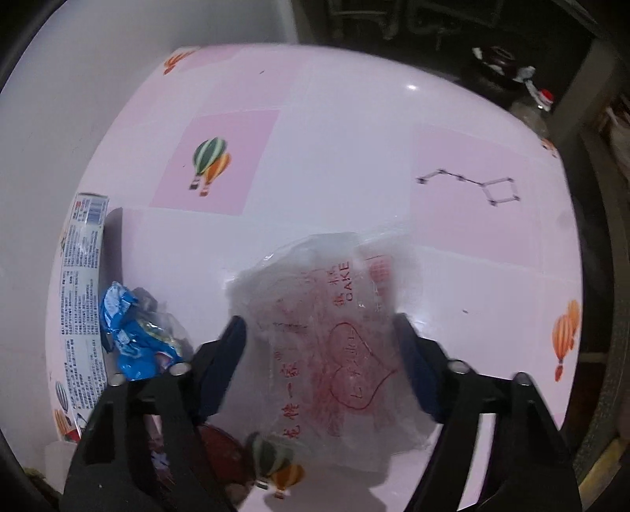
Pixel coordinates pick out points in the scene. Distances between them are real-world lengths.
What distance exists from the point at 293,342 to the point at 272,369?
1.8 cm

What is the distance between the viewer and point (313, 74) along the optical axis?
14.2 cm

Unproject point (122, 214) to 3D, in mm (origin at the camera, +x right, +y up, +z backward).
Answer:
(-162, 38, -148)

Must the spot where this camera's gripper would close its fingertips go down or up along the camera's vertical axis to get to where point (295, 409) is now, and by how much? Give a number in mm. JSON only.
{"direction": "down", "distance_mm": 37}

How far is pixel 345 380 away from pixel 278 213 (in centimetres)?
8.9

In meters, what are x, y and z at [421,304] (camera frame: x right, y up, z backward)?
(0.047, -0.020, -0.105)

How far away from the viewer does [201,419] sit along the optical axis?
0.055 m

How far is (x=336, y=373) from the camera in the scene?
10.2cm

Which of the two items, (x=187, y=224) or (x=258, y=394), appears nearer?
(x=258, y=394)

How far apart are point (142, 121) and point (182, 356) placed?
234 millimetres

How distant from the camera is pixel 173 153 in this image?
14.8 centimetres

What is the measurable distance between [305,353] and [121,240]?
0.536ft

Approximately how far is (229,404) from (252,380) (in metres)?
0.022

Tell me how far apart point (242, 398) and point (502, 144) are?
0.712ft

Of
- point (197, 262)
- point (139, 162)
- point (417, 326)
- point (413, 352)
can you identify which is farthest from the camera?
point (139, 162)

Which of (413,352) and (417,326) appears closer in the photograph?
(413,352)

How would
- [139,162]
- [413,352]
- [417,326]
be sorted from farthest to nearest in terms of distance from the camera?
[139,162]
[417,326]
[413,352]

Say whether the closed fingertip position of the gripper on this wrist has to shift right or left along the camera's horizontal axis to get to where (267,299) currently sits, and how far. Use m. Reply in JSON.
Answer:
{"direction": "left", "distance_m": 0.026}

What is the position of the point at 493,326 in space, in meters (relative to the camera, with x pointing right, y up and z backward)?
(0.087, -0.033, -0.096)

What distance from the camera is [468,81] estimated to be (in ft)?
0.405

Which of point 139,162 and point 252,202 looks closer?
point 252,202

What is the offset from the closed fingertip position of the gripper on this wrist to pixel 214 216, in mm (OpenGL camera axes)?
(-62, 62, -1)

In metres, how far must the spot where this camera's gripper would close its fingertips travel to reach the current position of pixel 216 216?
0.087

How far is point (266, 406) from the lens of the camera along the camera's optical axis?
0.105 meters

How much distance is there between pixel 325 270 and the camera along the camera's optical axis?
0.113m

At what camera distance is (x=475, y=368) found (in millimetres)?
93

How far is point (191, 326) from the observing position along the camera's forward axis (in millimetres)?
120
